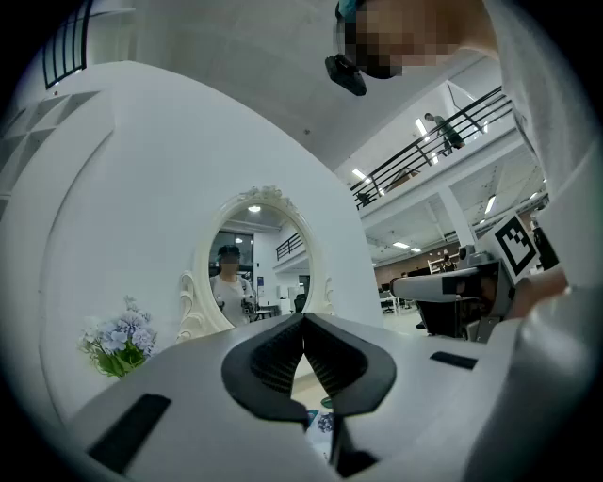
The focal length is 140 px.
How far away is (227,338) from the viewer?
0.07 m

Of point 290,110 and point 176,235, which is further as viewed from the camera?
point 290,110

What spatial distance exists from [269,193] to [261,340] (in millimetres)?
633

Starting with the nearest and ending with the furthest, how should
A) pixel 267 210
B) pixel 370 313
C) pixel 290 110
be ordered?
pixel 267 210
pixel 370 313
pixel 290 110

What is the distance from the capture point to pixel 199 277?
390 mm

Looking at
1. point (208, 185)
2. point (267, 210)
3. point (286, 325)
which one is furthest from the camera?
point (267, 210)

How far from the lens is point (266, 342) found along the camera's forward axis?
66 mm

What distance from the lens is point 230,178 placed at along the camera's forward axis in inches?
22.27

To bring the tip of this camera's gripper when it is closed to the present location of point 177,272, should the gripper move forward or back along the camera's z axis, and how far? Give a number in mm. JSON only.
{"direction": "forward", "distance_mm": 258}

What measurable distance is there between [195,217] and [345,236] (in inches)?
32.43

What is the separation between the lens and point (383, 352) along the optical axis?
5.1cm

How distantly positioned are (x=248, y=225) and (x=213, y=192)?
0.654 ft

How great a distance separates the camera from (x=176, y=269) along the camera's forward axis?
1.209 feet

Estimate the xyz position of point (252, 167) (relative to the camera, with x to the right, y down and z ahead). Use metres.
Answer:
(-0.243, -0.386, 0.652)

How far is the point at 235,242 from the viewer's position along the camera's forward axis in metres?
0.52

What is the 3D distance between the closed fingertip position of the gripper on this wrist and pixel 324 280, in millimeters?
562

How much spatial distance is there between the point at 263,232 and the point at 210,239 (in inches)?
8.73

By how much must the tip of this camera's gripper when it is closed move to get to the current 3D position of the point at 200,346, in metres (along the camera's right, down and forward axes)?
(-0.060, 0.000, -0.055)

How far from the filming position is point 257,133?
756 mm

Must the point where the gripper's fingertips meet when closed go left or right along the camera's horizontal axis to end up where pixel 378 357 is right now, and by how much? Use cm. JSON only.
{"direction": "right", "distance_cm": 2.6}

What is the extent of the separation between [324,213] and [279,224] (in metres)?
0.32

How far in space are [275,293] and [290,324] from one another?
0.50 m

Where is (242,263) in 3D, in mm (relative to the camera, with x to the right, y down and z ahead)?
(-221, 77, 515)

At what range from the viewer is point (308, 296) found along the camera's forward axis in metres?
0.61

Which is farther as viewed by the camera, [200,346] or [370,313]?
[370,313]

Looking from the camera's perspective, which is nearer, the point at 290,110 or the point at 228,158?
the point at 228,158

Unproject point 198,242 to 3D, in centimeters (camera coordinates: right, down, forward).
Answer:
(-35.4, -0.2, 43.0)
